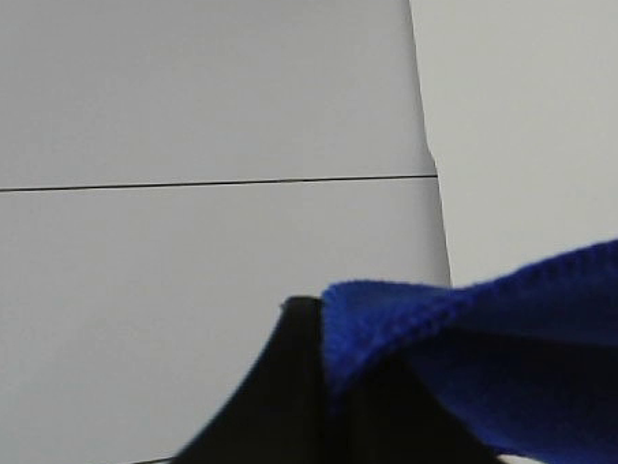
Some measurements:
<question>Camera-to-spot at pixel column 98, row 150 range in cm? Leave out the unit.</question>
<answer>102.2</answer>
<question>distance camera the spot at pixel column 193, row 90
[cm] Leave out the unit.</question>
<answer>107.6</answer>
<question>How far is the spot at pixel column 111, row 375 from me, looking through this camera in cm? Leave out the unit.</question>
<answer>98.3</answer>
